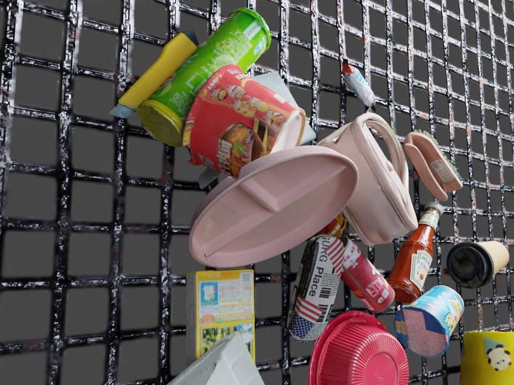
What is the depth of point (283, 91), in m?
0.711
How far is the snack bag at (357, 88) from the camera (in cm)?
85.0
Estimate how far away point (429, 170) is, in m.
0.894
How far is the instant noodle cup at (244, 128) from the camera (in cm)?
61.7
